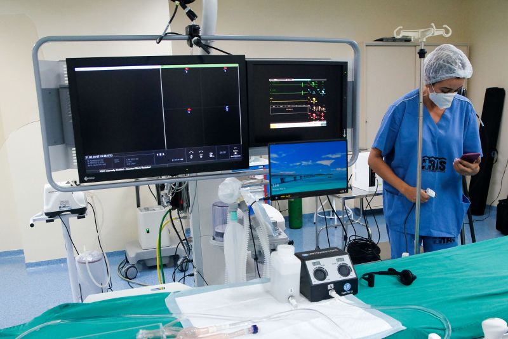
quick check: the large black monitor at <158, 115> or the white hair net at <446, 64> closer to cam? Closer: the large black monitor
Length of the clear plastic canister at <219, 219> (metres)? close to 0.18 metres
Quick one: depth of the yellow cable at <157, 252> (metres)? That's 2.76 metres.
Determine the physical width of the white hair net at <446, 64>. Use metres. I'd put it at 0.20 metres.
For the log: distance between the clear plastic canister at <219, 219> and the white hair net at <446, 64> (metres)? Approximately 1.23 metres.
